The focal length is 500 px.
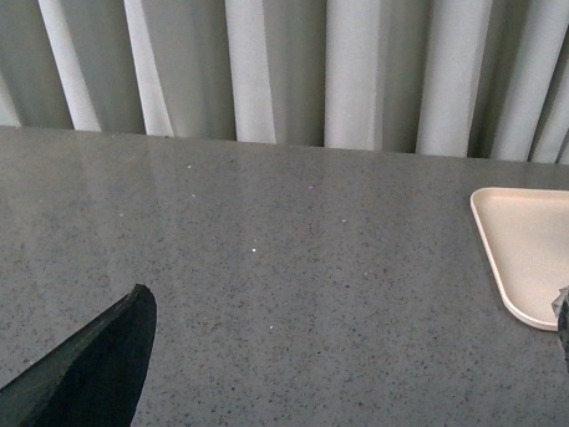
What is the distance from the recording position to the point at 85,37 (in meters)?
0.676

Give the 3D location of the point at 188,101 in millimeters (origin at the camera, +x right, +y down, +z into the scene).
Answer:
(-137, -162, 719)

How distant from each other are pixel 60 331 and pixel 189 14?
43.0cm

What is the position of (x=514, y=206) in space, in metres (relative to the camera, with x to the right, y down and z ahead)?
(0.272, -0.009, 0.572)

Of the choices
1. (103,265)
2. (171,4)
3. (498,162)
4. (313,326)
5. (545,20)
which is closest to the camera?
(313,326)

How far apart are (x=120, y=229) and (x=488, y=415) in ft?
1.300

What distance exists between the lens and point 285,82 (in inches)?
26.54

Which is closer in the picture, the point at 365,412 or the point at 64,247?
the point at 365,412

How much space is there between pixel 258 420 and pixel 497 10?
1.736 feet

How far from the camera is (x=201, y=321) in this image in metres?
0.426

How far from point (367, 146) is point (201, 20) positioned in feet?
0.932

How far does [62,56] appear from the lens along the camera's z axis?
0.686 m

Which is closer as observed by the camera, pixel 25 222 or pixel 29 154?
pixel 25 222

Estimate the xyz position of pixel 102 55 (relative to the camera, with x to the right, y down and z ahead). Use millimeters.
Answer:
(-255, -223, 703)

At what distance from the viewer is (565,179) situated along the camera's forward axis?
626 millimetres

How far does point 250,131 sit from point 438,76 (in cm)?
27.0

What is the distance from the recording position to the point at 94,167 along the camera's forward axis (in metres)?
0.667

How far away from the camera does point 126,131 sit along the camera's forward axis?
0.781 metres

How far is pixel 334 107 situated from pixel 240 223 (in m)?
0.233

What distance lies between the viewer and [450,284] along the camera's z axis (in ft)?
1.511

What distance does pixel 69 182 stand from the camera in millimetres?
633

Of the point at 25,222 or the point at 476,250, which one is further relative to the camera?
the point at 25,222

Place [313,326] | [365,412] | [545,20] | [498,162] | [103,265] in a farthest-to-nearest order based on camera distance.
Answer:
[498,162], [545,20], [103,265], [313,326], [365,412]
